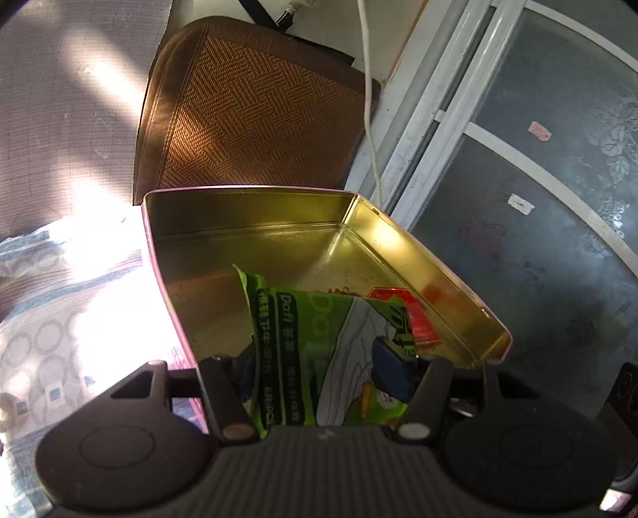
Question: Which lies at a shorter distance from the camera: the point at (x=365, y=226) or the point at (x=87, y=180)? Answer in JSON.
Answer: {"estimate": "point at (x=87, y=180)"}

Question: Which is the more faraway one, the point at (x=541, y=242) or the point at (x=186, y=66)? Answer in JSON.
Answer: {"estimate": "point at (x=541, y=242)"}

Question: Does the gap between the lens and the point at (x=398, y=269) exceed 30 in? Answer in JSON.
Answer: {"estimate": false}

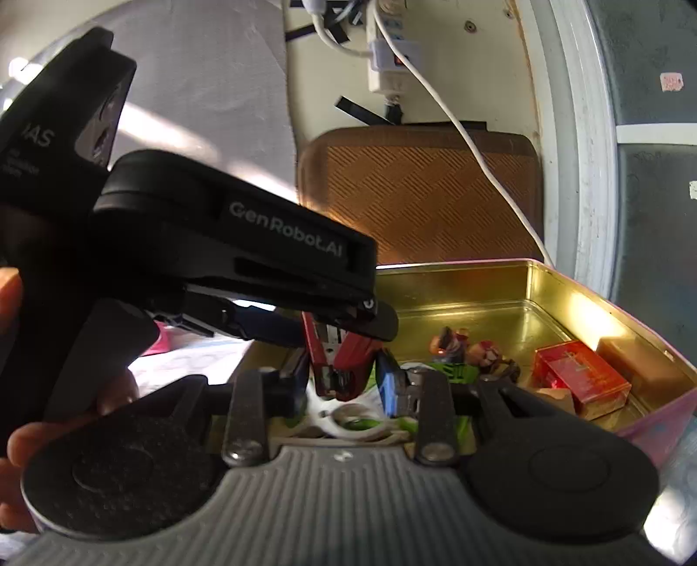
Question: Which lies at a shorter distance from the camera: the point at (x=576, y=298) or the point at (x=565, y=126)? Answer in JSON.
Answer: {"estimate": "point at (x=576, y=298)"}

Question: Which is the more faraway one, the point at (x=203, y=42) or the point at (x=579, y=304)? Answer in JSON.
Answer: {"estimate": "point at (x=203, y=42)"}

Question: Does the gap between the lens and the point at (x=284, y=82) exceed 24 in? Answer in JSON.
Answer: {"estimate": false}

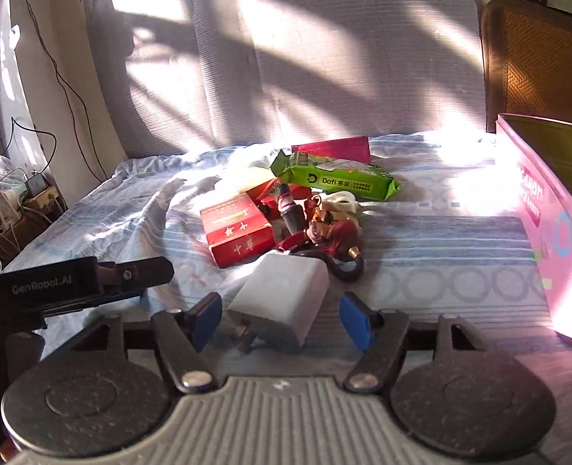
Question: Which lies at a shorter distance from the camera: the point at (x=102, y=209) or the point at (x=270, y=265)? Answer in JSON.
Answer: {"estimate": "point at (x=270, y=265)"}

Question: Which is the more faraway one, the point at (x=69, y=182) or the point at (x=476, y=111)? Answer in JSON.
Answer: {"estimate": "point at (x=69, y=182)"}

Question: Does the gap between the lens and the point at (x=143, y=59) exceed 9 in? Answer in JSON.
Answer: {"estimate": true}

